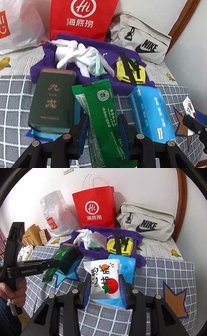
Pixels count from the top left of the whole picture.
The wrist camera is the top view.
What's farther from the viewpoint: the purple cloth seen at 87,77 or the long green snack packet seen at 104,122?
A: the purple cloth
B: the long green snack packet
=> A
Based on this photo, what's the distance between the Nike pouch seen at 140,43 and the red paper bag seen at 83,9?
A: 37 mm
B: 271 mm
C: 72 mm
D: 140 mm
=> B
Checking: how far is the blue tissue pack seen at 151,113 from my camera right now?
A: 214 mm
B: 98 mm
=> A
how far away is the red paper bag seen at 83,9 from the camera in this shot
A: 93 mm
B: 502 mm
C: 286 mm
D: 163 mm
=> C
